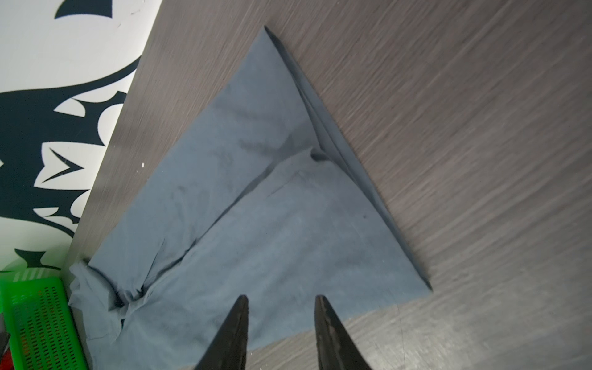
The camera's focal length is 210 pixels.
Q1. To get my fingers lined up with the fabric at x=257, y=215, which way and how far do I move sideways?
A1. 0.024 meters to the left

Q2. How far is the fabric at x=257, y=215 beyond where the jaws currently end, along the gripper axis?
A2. 0.114 meters

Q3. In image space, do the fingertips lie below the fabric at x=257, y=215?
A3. yes

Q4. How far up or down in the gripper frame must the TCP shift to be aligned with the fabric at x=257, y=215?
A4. 0.031 meters down

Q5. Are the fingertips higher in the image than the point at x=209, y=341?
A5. yes

